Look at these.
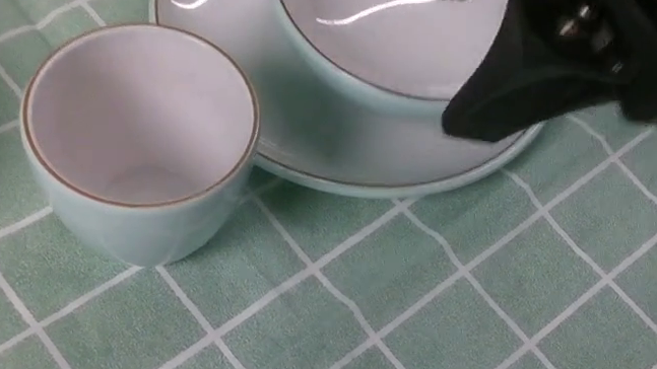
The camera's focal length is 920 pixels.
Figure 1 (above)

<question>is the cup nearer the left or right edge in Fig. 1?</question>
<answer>left</answer>
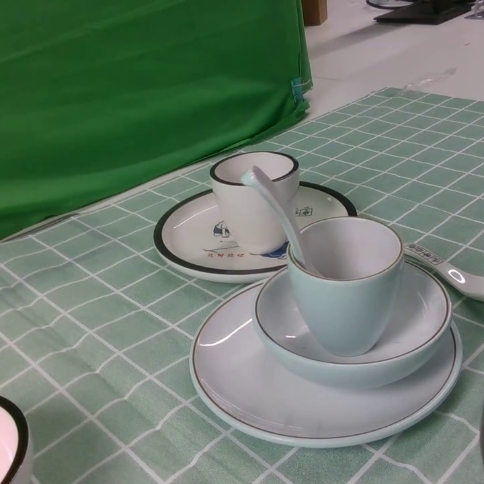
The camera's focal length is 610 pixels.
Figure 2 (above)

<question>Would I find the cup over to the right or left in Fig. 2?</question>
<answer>right</answer>
